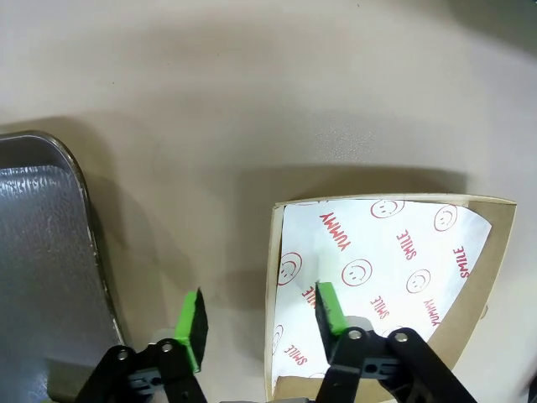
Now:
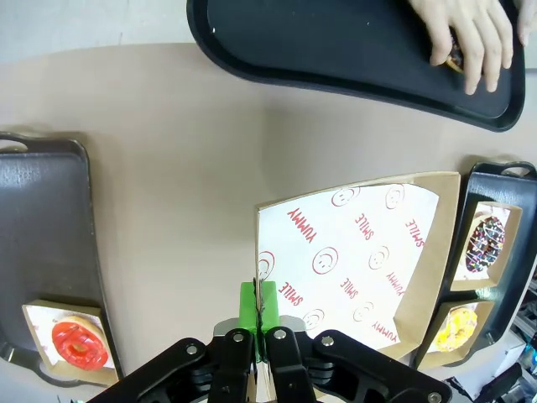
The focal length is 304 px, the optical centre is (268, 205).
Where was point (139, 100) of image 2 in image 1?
[213, 28]
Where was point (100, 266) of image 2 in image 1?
hidden
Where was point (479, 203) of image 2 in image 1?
out of view
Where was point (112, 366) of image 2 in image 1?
out of view
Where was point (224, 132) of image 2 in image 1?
[414, 111]
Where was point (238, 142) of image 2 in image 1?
[437, 134]
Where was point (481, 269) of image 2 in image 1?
out of view
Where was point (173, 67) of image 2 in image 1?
out of view
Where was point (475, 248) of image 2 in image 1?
out of view
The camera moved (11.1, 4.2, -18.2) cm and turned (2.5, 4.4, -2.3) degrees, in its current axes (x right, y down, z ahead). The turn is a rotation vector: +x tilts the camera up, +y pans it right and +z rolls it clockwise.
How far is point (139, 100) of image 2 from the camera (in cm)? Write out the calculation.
Same point in image 1: (213, 28)
Lens distortion: too large to triangulate
Depth by eye ~ 29.9 cm
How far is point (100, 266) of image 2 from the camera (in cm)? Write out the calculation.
Same point in image 1: hidden, so can't triangulate
Depth by eye ~ 34.7 cm
